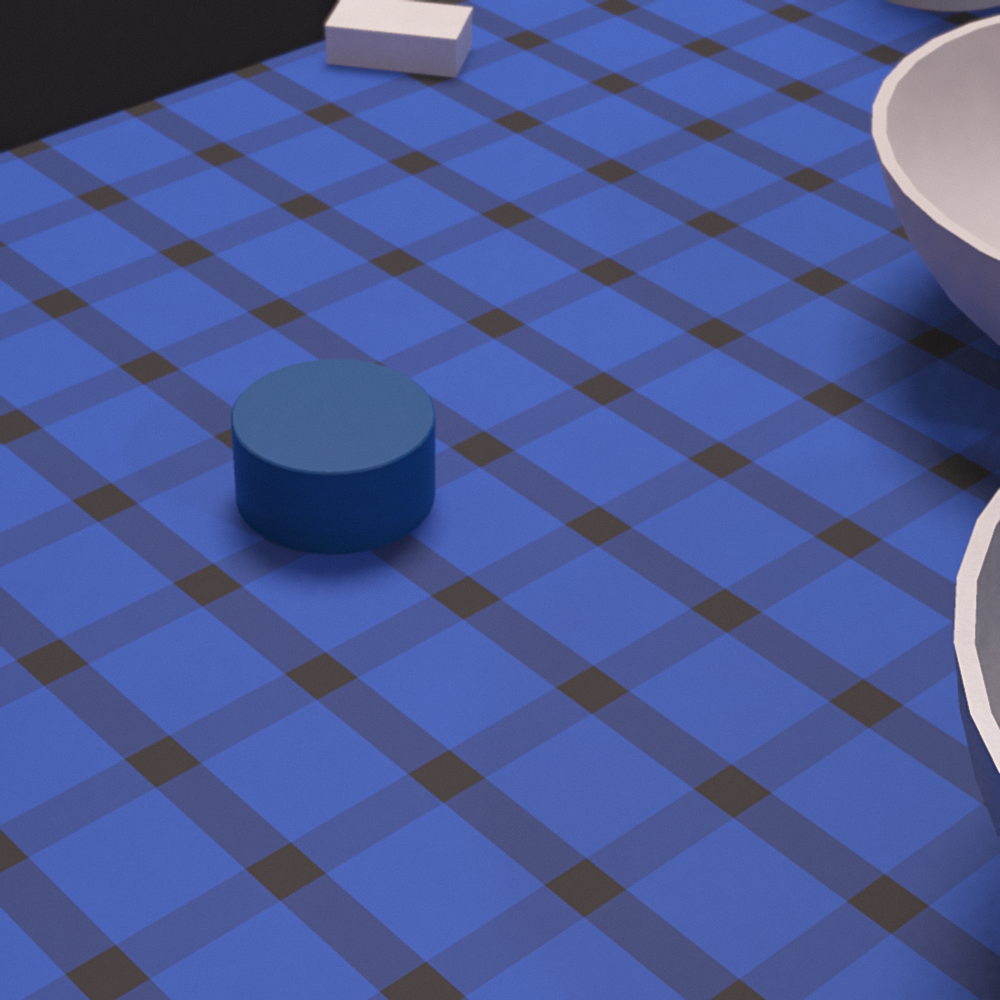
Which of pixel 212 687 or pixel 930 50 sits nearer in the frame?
pixel 212 687

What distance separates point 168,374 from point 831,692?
16.9 centimetres

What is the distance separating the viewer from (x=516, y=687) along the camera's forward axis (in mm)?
424

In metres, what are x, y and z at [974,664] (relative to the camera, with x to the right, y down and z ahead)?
(0.070, 0.024, 0.338)

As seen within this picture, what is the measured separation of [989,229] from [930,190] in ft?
0.072

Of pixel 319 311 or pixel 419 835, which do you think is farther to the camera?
pixel 319 311

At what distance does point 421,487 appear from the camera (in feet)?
1.502

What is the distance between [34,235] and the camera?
1.818ft

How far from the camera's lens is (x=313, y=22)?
898 millimetres

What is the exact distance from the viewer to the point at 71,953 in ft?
1.212

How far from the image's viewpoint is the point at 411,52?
626 mm

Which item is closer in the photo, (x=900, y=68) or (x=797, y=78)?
(x=900, y=68)

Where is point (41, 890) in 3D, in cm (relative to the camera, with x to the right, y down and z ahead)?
(-7.6, 6.5, 38.1)

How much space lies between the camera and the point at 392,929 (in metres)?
0.375

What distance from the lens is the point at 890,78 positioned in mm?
520

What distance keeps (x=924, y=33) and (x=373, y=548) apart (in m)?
0.285

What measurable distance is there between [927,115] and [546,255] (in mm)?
95

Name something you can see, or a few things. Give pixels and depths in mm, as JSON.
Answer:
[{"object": "cylinder", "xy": [334, 456], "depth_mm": 447}]
